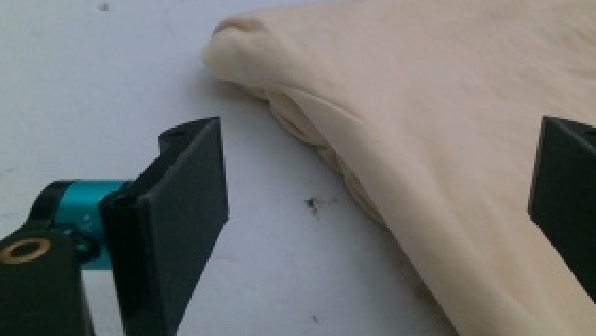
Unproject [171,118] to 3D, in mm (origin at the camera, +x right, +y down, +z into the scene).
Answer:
(-51, -21, 190)

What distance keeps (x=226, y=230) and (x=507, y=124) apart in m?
0.143

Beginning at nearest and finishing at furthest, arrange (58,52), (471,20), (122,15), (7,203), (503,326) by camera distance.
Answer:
(503,326)
(7,203)
(58,52)
(122,15)
(471,20)

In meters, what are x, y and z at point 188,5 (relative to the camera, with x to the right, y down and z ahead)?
(-0.059, -0.089, 0.251)

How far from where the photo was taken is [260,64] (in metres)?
0.184

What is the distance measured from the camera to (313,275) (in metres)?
0.152

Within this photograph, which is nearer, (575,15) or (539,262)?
(539,262)

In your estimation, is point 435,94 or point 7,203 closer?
point 7,203

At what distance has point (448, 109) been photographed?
205 millimetres

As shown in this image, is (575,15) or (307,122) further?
(575,15)

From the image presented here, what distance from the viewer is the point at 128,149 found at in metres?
0.175

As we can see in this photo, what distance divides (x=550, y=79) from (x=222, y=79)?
181mm

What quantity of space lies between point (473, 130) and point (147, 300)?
0.550ft

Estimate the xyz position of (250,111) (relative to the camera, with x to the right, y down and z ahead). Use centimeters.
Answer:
(-2.0, -2.5, 20.0)

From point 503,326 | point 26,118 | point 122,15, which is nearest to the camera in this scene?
point 503,326

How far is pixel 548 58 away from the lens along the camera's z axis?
263 millimetres

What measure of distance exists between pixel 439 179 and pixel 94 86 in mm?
144

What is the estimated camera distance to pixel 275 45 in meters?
0.184

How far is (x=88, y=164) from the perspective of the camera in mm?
168

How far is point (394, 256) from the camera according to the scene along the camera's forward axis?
0.531ft

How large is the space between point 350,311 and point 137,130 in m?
0.105

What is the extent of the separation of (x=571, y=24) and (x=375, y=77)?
0.189 metres

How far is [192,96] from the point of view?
20.1 centimetres
